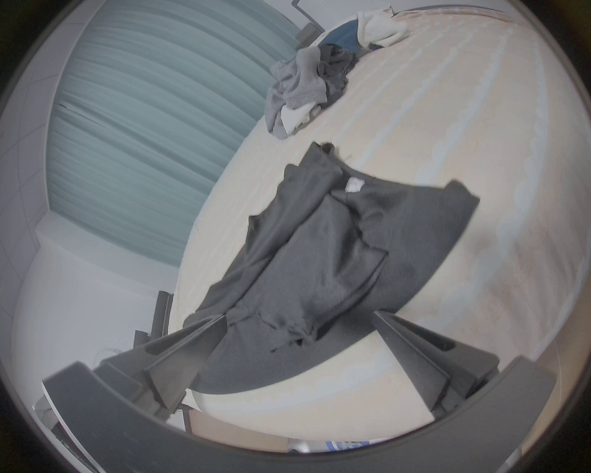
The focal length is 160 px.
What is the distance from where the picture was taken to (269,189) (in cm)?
31.2

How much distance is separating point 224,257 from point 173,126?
1.57m

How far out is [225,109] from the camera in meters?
1.11

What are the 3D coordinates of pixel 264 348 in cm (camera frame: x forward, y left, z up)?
(14.8, 3.2, -11.9)

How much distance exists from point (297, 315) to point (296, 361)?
4.2 centimetres

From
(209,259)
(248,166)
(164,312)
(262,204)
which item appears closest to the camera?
(262,204)

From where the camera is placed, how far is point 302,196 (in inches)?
6.88

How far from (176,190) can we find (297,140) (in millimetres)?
1764

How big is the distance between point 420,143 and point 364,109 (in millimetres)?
127

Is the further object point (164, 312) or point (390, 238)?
point (164, 312)

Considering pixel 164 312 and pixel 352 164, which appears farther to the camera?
pixel 164 312

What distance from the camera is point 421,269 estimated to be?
83 millimetres

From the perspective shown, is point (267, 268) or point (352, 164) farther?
point (267, 268)

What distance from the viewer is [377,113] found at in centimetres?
16.7

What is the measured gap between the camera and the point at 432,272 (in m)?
0.08

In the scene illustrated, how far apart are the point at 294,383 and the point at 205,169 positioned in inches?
70.69

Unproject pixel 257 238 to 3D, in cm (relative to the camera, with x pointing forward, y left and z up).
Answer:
(23.6, 5.6, -0.3)

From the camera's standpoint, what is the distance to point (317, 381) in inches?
4.09

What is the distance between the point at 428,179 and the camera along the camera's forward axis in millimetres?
101

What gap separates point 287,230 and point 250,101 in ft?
5.10

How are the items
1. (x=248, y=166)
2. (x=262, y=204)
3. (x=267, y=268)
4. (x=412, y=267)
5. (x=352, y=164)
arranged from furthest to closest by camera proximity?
1. (x=248, y=166)
2. (x=262, y=204)
3. (x=267, y=268)
4. (x=352, y=164)
5. (x=412, y=267)

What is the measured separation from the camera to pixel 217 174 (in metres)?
1.50

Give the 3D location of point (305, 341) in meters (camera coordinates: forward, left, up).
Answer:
(0.121, -0.008, -0.088)
